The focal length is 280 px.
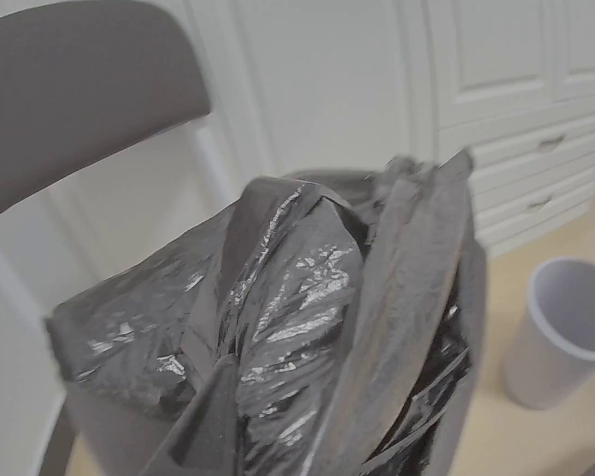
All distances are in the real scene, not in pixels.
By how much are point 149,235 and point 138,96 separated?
12.75 inches

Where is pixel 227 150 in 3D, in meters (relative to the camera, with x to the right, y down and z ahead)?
(-0.122, -0.157, 0.478)

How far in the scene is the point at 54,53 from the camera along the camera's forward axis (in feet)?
0.640

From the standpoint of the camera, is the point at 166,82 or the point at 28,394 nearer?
the point at 166,82

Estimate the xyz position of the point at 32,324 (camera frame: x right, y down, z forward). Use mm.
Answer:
(-297, 109, 232)

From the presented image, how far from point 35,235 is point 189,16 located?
57.1 cm

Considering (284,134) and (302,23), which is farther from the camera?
(284,134)

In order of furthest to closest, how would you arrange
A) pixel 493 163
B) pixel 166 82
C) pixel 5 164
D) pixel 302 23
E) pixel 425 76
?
pixel 493 163 → pixel 425 76 → pixel 302 23 → pixel 166 82 → pixel 5 164

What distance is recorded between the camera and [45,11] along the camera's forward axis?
17.4cm

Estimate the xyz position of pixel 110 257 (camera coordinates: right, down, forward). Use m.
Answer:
(-0.415, 0.051, 0.547)

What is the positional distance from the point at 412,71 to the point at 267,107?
0.911 ft

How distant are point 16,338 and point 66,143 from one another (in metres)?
0.584

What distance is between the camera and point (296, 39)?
0.397m

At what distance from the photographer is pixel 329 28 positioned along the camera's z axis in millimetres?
395

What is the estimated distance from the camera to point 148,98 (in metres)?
0.303

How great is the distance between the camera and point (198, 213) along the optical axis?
53.6 cm

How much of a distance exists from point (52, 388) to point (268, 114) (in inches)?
33.29

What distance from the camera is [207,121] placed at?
1.450ft

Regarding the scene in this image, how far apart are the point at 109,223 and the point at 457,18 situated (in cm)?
80.2

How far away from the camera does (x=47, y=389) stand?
0.500 meters

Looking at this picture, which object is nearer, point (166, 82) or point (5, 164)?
point (5, 164)

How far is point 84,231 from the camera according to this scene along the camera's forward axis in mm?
502

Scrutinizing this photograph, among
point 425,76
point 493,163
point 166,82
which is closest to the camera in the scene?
point 166,82
